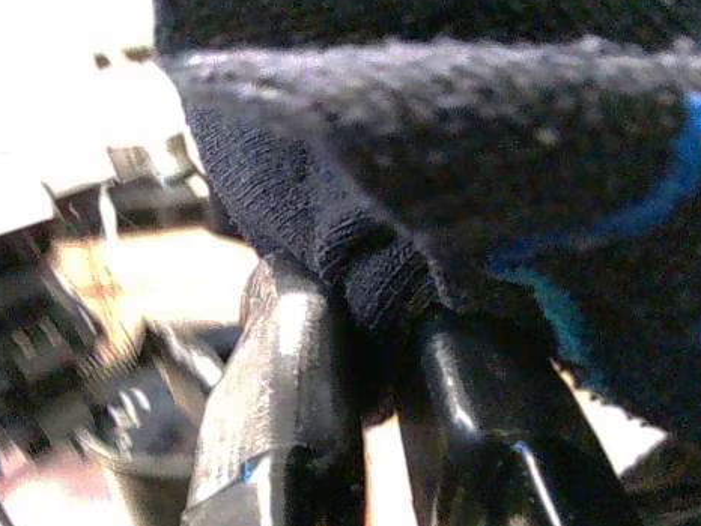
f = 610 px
Along the camera's viewing axis, point (348,215) is 6.7 cm out.
From the lens, point (303,316) is about 6.7 cm away.
Point (455,511) appears at a camera distance of 6.0 cm.
Relative to the camera, point (235,161) sits at a depth of 8.0 cm.
Relative to the camera, point (312,203) sits at a depth of 7.2 cm.
